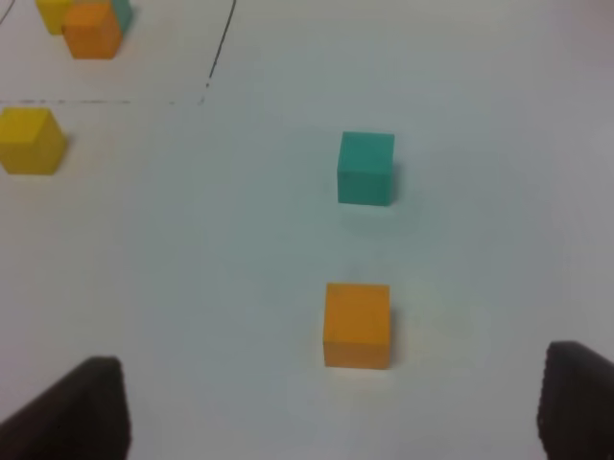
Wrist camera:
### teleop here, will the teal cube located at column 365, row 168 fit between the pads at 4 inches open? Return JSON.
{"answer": true}

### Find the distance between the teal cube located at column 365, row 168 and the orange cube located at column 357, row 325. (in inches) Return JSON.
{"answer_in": 5.1}

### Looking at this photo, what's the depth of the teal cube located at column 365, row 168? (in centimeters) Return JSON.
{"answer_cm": 43.0}

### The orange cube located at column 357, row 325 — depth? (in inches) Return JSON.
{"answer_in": 13.9}

